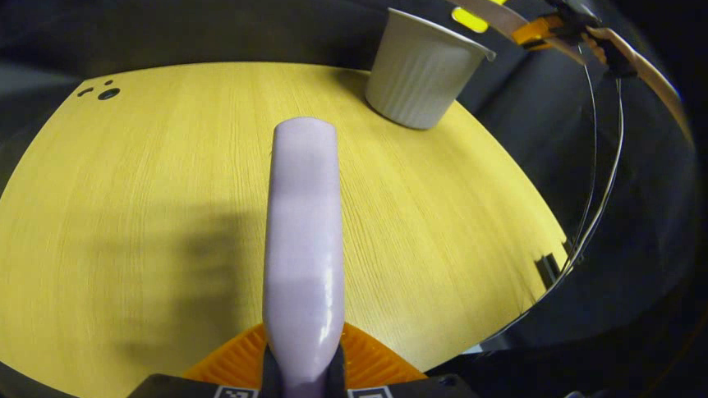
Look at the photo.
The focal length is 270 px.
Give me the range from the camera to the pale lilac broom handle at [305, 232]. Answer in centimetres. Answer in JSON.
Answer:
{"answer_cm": 11.3}
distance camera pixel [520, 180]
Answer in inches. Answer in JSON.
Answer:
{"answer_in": 22.4}
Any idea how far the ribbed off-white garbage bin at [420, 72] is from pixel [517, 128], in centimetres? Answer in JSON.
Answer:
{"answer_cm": 59.3}
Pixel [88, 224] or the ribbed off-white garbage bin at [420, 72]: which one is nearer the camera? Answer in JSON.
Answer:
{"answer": "pixel [88, 224]"}
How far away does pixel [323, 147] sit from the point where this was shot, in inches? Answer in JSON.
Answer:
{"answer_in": 5.4}
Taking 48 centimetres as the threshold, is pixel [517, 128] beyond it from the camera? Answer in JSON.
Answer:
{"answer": true}
